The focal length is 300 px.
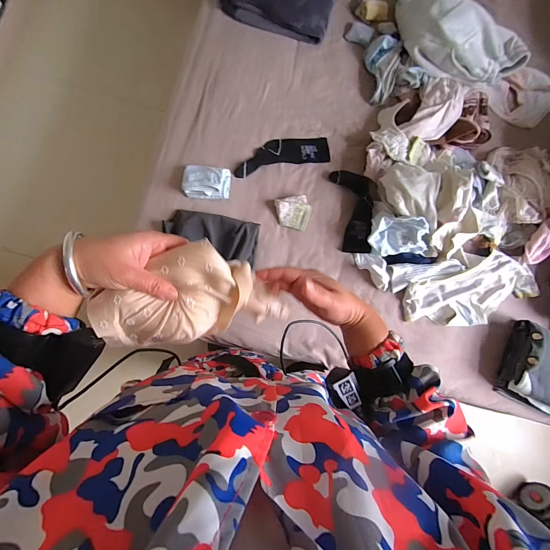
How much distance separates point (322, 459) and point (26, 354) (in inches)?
11.29

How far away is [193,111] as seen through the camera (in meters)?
0.847

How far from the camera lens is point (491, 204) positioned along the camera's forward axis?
82.3cm

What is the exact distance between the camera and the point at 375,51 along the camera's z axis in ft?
2.790

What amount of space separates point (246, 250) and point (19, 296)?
521 millimetres

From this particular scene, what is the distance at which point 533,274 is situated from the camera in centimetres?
82.8

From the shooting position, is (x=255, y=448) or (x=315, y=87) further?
(x=315, y=87)

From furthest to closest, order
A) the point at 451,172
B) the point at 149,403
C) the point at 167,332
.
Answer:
1. the point at 451,172
2. the point at 167,332
3. the point at 149,403

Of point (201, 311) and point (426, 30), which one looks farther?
point (426, 30)

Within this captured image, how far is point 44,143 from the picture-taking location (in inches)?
61.30

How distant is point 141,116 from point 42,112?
484 mm

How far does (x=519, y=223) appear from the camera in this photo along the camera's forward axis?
0.821 metres

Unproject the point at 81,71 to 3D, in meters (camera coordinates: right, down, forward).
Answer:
(-1.004, -1.057, 1.533)

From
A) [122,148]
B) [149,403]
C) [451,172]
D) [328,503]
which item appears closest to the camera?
[328,503]

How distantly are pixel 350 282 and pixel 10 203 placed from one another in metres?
1.792

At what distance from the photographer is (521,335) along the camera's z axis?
0.772 meters

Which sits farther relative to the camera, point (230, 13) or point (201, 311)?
point (230, 13)

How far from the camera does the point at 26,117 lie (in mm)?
1477

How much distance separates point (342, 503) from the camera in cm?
18.6

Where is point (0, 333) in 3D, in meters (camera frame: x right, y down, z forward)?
(-0.250, 0.053, 0.268)

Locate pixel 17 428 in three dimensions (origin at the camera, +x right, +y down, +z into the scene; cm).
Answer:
(-23.1, 13.8, 26.5)

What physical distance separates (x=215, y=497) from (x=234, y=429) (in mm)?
44

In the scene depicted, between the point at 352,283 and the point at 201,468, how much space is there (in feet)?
2.307
